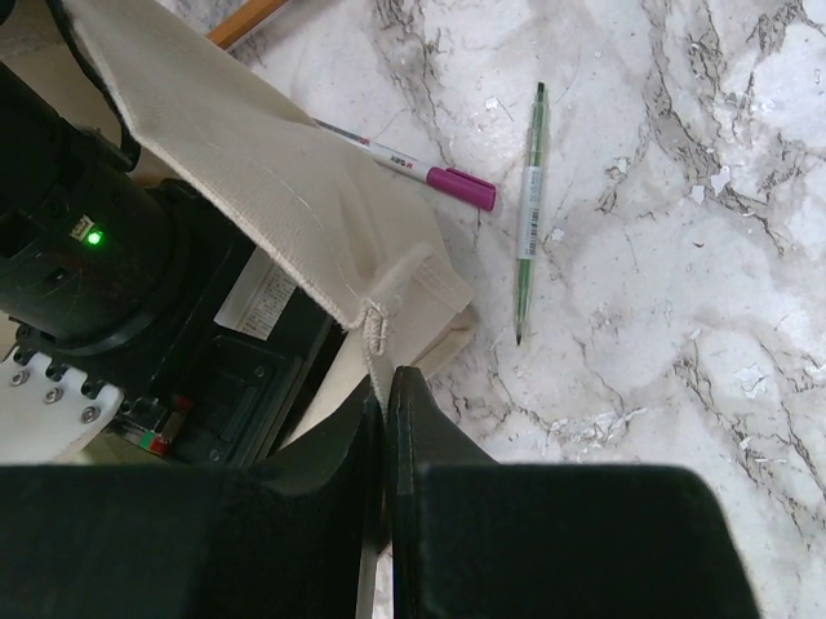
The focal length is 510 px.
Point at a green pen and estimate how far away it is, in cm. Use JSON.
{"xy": [537, 138], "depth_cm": 26.4}
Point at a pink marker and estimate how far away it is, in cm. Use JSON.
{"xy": [471, 190], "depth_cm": 27.8}
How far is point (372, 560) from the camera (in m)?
0.099
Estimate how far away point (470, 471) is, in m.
0.034
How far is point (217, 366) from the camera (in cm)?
17.9
